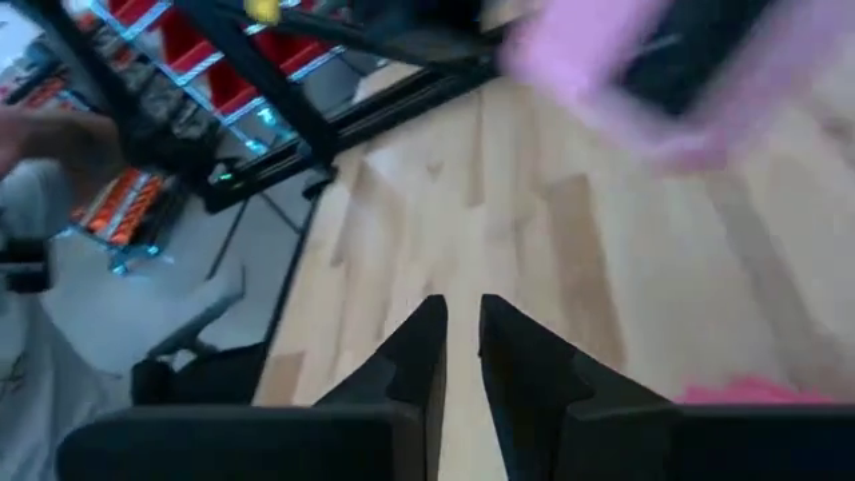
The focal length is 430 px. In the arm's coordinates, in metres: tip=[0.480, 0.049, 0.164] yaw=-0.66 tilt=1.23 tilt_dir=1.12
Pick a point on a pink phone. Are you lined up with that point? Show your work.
Pink phone: at (672, 71)
Where the gripper would land, going straight down: below the picture
Offset right in the picture ≈ 0.066 m
Offset up in the picture ≈ 0.035 m
Picture right, in the arm's axes = (cos(yaw), sin(yaw)) = (cos(-0.66), sin(-0.66)) = (0.790, -0.613)
Picture up, in the arm's axes = (-sin(yaw), cos(yaw)) = (0.613, 0.790)
Move = offset right · picture right + offset up · picture up = 0.066 · (0.790, -0.613) + 0.035 · (0.613, 0.790) = (0.074, -0.013) m
Goal = tip + move = (0.480, 0.049) + (0.074, -0.013) = (0.554, 0.036) m
Distance to move = √(0.074² + (-0.013)²) = 0.075 m
Lined up (within 0.02 m)? 0.075 ≥ 0.02, so no
